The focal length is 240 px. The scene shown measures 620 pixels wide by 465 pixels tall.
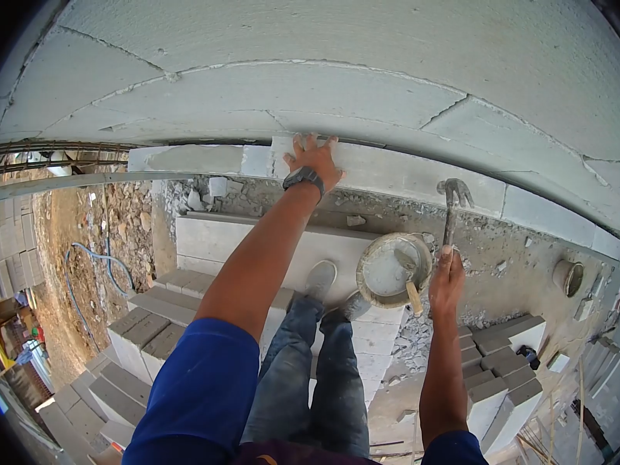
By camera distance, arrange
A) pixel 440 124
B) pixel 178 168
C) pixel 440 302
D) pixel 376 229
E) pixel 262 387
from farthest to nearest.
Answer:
pixel 376 229 → pixel 178 168 → pixel 262 387 → pixel 440 302 → pixel 440 124

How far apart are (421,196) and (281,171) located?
1.047 feet

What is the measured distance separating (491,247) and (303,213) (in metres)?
1.252

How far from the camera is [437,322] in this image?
361 millimetres

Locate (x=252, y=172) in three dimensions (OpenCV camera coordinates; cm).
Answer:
(-18.6, -19.3, 73.2)

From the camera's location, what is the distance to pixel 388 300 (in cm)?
83.7

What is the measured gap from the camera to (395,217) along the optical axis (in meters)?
1.136

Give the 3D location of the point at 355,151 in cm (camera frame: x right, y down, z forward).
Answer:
(9.7, -17.8, 49.4)

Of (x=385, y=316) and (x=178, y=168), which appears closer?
(x=178, y=168)

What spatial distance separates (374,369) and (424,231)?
77.9cm

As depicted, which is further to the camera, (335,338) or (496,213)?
(335,338)

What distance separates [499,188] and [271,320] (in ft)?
3.004

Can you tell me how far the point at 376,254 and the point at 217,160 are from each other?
2.155 ft

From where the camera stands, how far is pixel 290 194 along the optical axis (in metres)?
0.362

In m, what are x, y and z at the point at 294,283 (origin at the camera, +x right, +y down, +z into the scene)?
(-0.070, 0.232, 1.065)

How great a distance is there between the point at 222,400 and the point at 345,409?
51.6cm

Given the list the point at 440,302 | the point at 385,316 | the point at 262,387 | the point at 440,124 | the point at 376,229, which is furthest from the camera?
the point at 376,229

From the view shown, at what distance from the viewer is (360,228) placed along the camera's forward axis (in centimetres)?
118.2

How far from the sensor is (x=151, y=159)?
0.771 metres

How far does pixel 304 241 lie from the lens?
107.4 cm

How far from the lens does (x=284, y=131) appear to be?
0.607 meters

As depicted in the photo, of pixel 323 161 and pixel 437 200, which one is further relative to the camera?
pixel 437 200

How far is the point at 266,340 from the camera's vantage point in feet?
2.982
